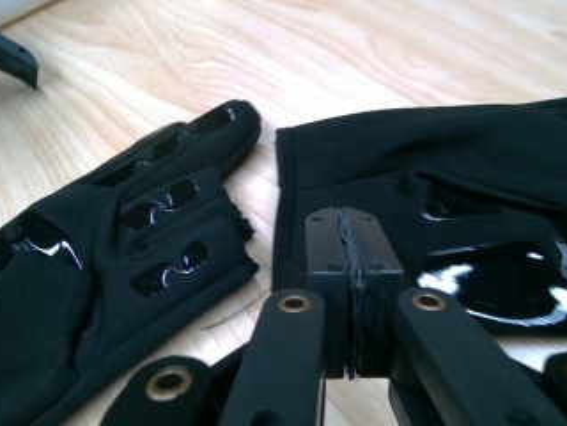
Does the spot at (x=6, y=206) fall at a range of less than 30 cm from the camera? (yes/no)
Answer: Yes.
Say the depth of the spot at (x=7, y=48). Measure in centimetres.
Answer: ~22.6 cm.
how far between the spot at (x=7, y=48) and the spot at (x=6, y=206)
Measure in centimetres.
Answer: ~9.8 cm.
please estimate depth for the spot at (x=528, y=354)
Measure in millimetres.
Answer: ~117 mm.
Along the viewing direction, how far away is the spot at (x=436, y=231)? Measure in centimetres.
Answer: ~12.8 cm.
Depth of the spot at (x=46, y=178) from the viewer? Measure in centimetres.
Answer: ~20.0 cm.
